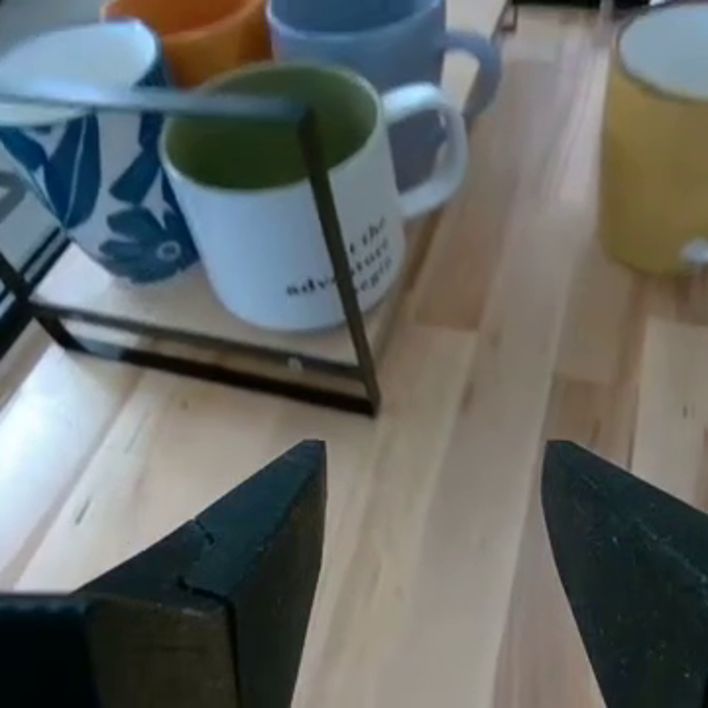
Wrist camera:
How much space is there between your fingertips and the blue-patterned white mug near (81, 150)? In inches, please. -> Around 9 in
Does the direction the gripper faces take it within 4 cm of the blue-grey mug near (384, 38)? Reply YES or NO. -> NO
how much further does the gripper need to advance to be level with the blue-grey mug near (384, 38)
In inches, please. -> Around 9 in
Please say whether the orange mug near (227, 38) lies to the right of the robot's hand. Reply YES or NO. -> NO
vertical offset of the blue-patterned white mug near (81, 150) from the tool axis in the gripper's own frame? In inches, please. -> 2 in up
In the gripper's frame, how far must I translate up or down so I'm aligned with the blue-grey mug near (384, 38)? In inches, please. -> 4 in up
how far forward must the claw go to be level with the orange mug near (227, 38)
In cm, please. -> Around 25 cm
